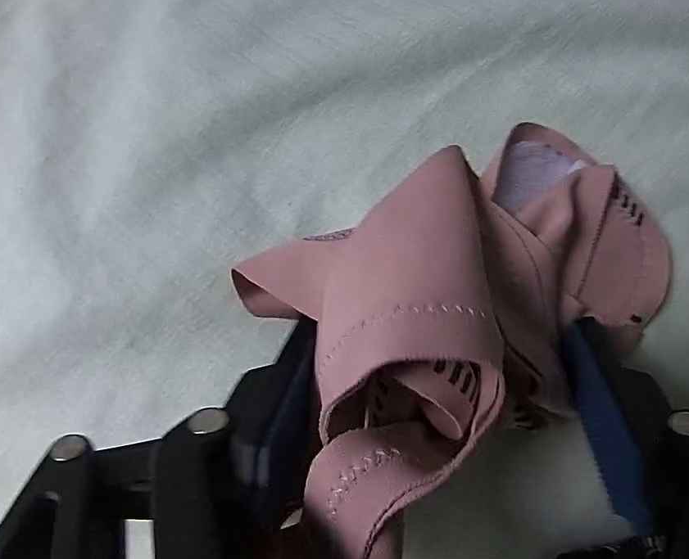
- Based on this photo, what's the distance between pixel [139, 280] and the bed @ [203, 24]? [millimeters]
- 78 millimeters
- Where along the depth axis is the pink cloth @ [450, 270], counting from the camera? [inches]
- 3.1 inches
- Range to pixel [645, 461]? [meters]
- 0.065 meters
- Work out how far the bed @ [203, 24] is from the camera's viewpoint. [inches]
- 5.4 inches
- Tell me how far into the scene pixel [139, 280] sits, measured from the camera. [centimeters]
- 13.0 centimeters
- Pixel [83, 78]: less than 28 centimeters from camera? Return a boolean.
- true
